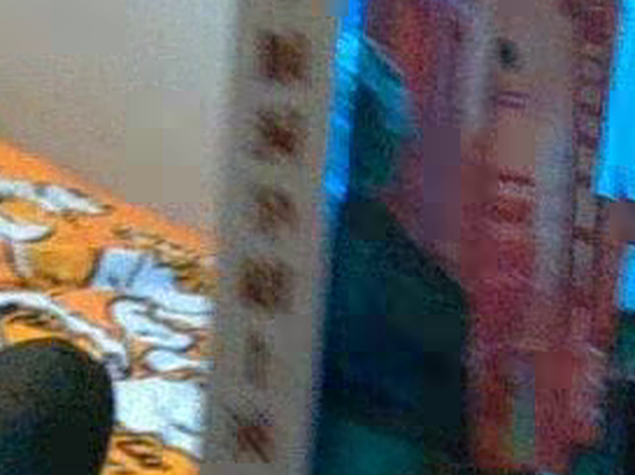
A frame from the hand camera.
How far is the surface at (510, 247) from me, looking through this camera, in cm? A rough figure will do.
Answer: Approximately 10 cm.
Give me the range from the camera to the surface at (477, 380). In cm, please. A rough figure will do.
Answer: Approximately 10 cm.
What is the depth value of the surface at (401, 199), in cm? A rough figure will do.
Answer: Approximately 9 cm.
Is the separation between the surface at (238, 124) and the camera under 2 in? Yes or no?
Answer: No.
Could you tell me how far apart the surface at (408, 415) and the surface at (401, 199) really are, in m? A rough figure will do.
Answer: Approximately 0.02 m.
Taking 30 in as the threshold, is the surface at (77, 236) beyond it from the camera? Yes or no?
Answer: Yes.
